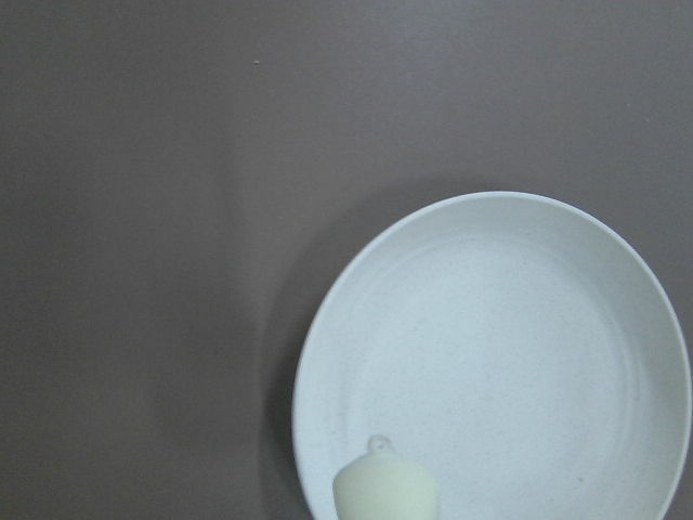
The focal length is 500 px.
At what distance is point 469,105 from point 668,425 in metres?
0.20

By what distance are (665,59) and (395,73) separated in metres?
0.17

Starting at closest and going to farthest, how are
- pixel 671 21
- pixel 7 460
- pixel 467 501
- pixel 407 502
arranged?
1. pixel 407 502
2. pixel 7 460
3. pixel 467 501
4. pixel 671 21

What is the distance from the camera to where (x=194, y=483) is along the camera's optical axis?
0.23 meters

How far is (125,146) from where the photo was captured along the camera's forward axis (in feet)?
0.77

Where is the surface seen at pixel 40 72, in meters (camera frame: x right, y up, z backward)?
(-0.139, 0.087, -0.228)

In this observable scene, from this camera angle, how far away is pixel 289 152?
0.25 meters

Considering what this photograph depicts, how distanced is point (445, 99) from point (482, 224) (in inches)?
2.79

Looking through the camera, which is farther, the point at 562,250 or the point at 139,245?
the point at 562,250

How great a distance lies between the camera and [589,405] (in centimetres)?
26.6

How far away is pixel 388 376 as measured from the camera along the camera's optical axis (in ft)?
0.81

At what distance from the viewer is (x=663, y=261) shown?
0.29m

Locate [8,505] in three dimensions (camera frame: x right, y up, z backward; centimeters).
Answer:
(-14.4, -10.3, -21.3)

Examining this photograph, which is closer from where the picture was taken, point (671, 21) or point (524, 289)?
point (524, 289)

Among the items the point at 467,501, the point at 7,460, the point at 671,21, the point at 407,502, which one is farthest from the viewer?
the point at 671,21

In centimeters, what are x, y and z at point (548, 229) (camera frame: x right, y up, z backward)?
(10.2, 1.7, -25.5)

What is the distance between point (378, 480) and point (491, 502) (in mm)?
148

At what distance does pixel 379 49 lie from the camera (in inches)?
10.31

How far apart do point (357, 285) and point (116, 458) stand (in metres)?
0.13

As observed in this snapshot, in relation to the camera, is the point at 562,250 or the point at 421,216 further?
the point at 562,250

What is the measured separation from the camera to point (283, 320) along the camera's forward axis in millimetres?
241

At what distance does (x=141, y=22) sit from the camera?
0.24 m

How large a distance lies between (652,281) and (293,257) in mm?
181
